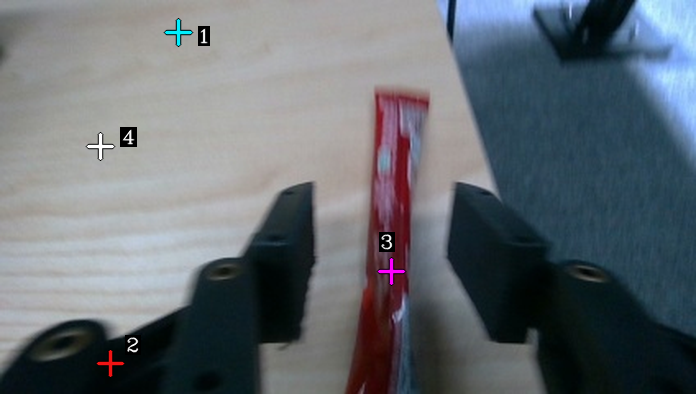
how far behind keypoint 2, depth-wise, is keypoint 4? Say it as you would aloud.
thirteen centimetres
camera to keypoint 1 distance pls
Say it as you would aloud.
twenty-four centimetres
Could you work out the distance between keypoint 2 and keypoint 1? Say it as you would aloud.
twenty-five centimetres
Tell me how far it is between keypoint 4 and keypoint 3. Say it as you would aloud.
seventeen centimetres
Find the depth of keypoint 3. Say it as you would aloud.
thirteen centimetres
